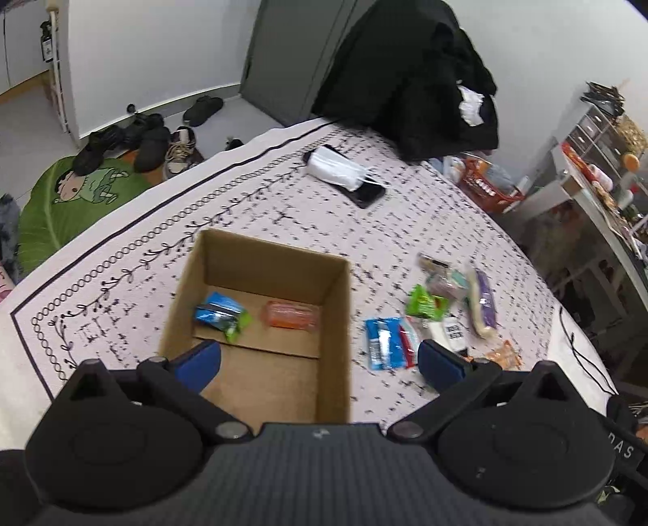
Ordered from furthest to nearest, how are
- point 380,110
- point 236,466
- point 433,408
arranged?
point 380,110
point 433,408
point 236,466

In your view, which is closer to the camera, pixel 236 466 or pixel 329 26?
pixel 236 466

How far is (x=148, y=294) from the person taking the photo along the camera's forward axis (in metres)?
0.324

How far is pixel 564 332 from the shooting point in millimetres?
513

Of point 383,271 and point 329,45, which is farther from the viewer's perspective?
point 329,45

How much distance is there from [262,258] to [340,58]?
630mm

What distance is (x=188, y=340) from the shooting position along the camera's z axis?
0.282 metres

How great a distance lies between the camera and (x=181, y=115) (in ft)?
4.030

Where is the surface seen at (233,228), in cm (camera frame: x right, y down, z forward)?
(-12.3, -6.0, 41.4)

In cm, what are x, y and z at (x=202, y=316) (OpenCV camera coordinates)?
(-12.0, 4.7, 29.0)

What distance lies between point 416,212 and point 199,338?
0.428 metres

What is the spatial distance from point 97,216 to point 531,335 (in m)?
1.265

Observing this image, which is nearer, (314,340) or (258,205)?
(314,340)

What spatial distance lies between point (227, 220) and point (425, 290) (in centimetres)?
29.9

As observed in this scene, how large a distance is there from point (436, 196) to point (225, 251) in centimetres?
46.2

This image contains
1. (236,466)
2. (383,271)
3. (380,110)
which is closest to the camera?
(236,466)

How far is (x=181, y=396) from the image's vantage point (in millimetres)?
72

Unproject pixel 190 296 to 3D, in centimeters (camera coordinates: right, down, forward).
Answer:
(-12.7, 2.6, 27.8)

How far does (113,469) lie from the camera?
1.54 inches

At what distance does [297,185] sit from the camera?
49.3cm

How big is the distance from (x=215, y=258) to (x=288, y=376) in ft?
0.495

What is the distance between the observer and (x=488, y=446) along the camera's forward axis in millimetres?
49

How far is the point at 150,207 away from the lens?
0.379 m
